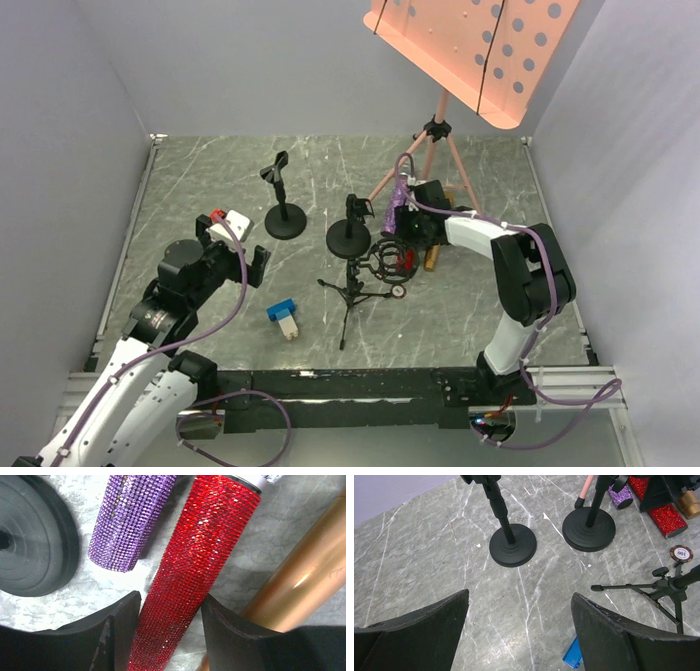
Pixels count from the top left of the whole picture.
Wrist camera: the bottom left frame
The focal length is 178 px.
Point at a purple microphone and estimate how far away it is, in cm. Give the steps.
Pixel: (126, 520)
Endpoints: (102, 503), (152, 527)
Size in pixels = sqrt((152 - 102)**2 + (527 - 503)**2) = 55 px
True size ~ 3.5 cm
Distance = focal length * true size / size in pixels = 178 * 3.5 / 55 = 11.3 cm
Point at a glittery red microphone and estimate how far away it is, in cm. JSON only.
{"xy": [200, 556], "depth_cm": 9.9}
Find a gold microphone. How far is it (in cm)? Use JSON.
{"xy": [302, 577], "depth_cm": 10.2}
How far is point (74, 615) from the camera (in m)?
0.184
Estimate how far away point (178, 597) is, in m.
0.109
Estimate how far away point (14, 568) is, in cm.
15.7
